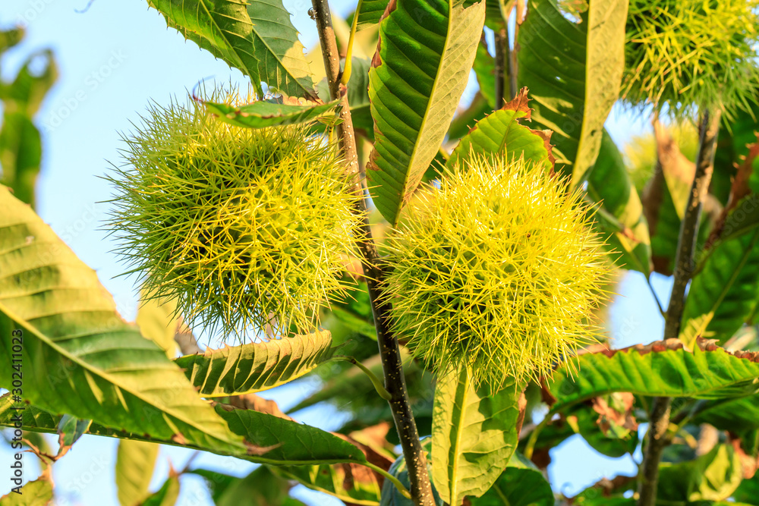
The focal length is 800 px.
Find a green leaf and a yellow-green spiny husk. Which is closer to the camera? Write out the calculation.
Green leaf: pixel (256, 364), depth ≈ 25.8 cm
Yellow-green spiny husk: pixel (234, 219), depth ≈ 23.5 cm
Compare the depths: 23.5 < 25.8
Answer: yellow-green spiny husk
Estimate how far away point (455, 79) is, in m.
0.248
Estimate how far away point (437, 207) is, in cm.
25.2
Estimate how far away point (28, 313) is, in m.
0.204
